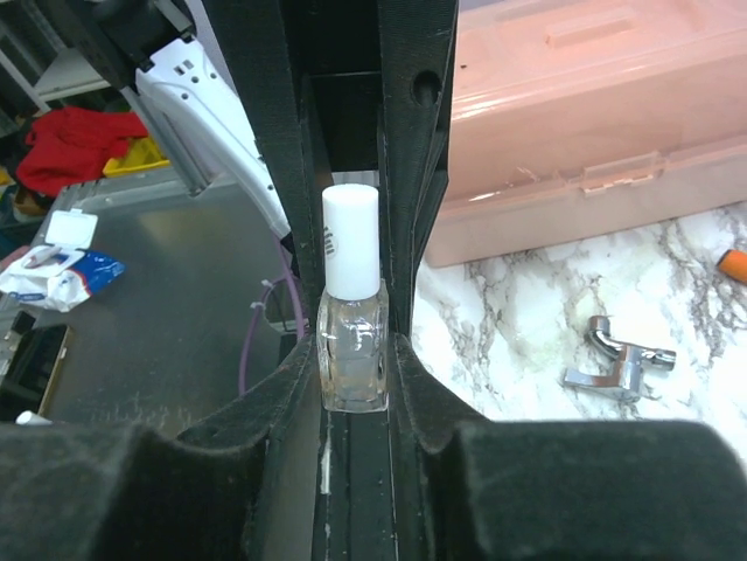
Prompt: Does the polish bottle span less than 0.33 inches in width?
Response: no

Prompt: Quick check: is the white cap at (x=351, y=203) too wide for fingers that open to 1 inch?
Response: no

Prompt: Horizontal position check: is the polish bottle right or left of the translucent pink box at (x=600, y=111) in the image?
Response: left

Prompt: quick one: does the white cap at (x=351, y=203) move right or left to get to the translucent pink box at (x=600, y=111)?
Response: right

Prompt: To reach the polish bottle, which vertical direction in the picture must the white cap at (x=351, y=203) travel?
Response: down

Prompt: From what you can see on screen, is the polish bottle up or down from the translucent pink box at (x=600, y=111)?
Response: down

Prompt: If the white cap at (x=351, y=203) is the reference, is the translucent pink box at (x=600, y=111) closer to the camera or farther away?
Response: farther

Prompt: Would carrying the translucent pink box at (x=600, y=111) to the polish bottle move it farther from the camera or closer to the camera?
Response: closer

